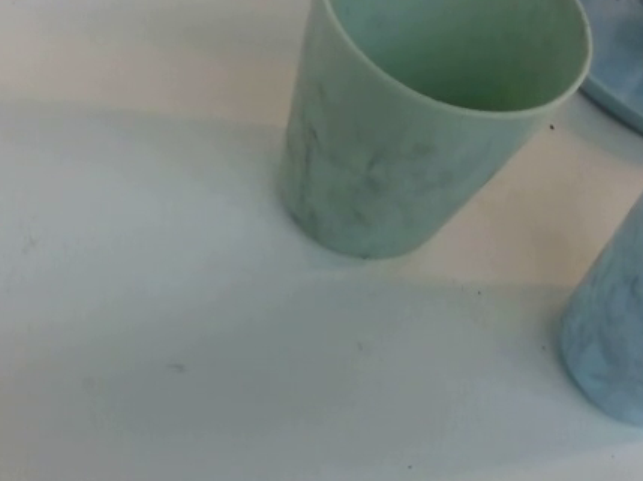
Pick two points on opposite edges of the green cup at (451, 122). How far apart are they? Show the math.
Real size ≈ 7.7 cm
Opposite edges: (288, 122), (541, 122)
Apparent size = 541 − 288 = 253 px
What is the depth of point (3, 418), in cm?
26.5
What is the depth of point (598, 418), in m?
0.30
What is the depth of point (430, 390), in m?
0.30
